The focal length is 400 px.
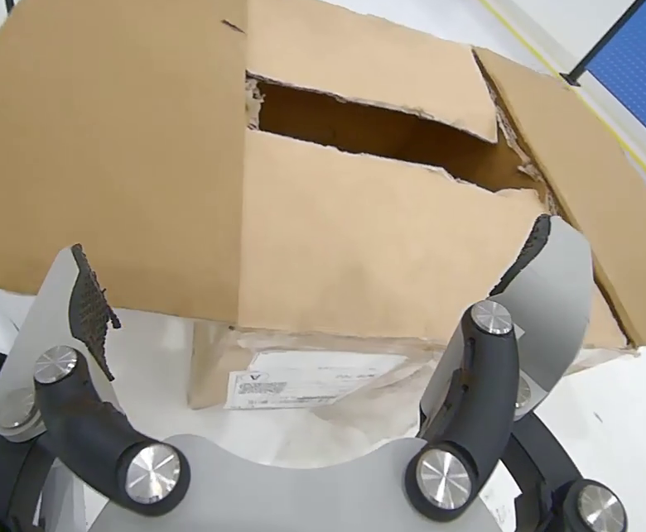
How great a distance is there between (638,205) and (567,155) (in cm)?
6.8

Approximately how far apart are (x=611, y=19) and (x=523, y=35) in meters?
0.63

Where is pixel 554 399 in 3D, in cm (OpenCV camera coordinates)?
(22.5, 13.3, 40.9)

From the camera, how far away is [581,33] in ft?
8.51

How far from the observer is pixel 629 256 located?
0.914 feet

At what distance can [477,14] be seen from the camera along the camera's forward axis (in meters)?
2.79

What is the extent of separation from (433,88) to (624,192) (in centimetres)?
17.9

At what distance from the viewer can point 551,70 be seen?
2.68 m

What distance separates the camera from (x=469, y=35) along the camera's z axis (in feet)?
8.25

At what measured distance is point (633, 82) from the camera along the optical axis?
239.6cm

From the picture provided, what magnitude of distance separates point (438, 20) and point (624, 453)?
109.82 inches

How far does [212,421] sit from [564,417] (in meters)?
0.33

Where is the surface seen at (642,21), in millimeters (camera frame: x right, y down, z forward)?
(2050, -1535, 2248)

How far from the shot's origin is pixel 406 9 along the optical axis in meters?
2.38

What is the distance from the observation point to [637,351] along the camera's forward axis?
24.8 cm

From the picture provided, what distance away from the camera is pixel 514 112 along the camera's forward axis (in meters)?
0.32

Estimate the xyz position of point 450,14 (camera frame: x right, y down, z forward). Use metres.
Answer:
(0.886, -1.766, 2.585)
